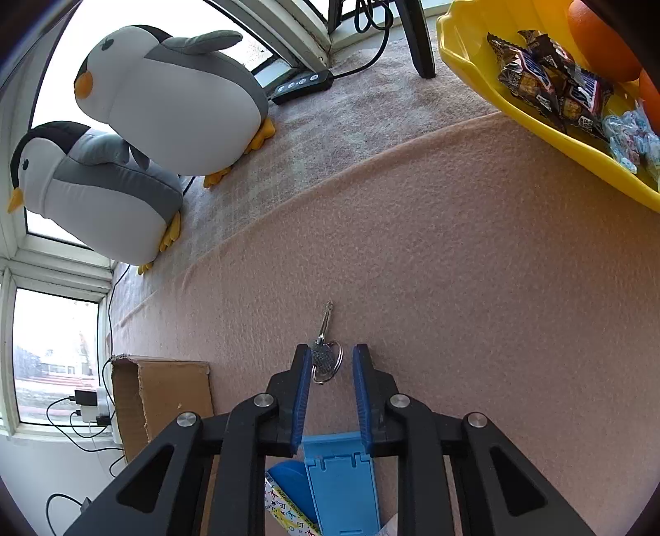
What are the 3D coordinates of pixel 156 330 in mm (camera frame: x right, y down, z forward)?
(-221, 55, 266)

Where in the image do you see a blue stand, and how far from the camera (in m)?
(342, 483), 0.107 m

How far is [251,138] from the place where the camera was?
0.198 metres

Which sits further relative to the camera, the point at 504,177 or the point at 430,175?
the point at 430,175

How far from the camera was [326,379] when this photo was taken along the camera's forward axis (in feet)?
0.436

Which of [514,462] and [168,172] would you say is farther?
[168,172]

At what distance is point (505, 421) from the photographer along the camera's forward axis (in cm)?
8.3

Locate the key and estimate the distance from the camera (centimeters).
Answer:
[324,352], 13.5 centimeters

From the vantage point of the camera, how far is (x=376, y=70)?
153 mm

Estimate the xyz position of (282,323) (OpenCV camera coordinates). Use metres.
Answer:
(-0.031, 0.023, 0.156)

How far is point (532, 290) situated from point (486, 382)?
4.6 cm

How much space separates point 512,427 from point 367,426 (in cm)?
7.4

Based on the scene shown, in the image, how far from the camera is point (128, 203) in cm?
21.1

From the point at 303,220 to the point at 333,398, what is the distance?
0.110 metres

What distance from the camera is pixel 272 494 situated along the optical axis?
0.114 m

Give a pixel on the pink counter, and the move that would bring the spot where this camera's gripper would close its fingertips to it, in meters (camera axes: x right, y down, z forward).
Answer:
(474, 288), offset (0.063, -0.036, -0.027)

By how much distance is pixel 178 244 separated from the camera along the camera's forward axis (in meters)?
0.266

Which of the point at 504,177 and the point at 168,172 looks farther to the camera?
the point at 168,172

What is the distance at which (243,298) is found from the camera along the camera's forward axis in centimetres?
17.9

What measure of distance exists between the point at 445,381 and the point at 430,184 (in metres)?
0.099
